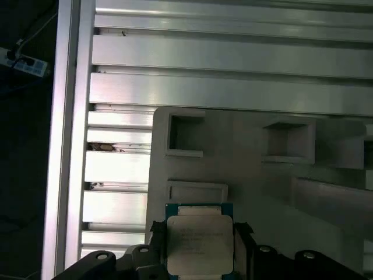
- Now find how far the point at column 216, row 255 is from the ribbed aluminium table located at column 233, row 58. Use cm. Say it as you would aloud.
- Nineteen centimetres.
- How far back from the lens is the grey fixture plate located at column 245, row 175 in cm? Say it as you would aloud.
- Twenty-three centimetres.
- Is the cpu located at column 199, row 243 at less than 33 centimetres from the camera? Yes or no?
- Yes.
- Which one is deeper in the image, the ribbed aluminium table located at column 233, row 58 or the point at column 216, row 255?
- The ribbed aluminium table located at column 233, row 58.
- How far is the grey fixture plate located at column 245, row 175 located from the cpu located at column 199, row 243 in cm? Say it as you would aloud.
- Ten centimetres.
- I'd like the distance from the camera to the point at column 23, row 189. Use cm. Say it as you would aloud.
- One hundred two centimetres.
- What's the depth of the point at column 299, row 210 in this frame in cm? Say it as you would aloud.
- Twenty-three centimetres.
- Which is at less depth: the point at column 163, row 225 or the point at column 166, row 143?
- The point at column 163, row 225.
